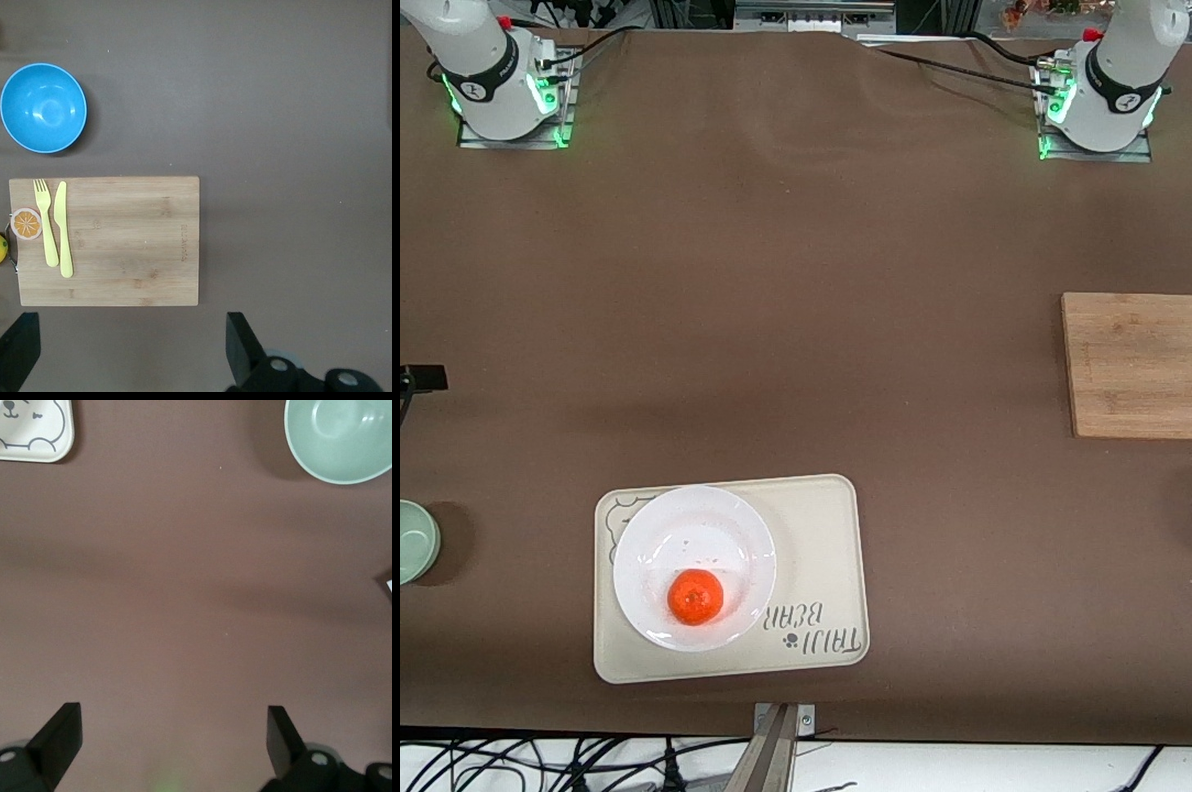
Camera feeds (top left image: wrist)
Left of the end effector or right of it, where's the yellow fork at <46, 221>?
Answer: left
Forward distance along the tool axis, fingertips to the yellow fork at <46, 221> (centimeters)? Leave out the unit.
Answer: 38.8
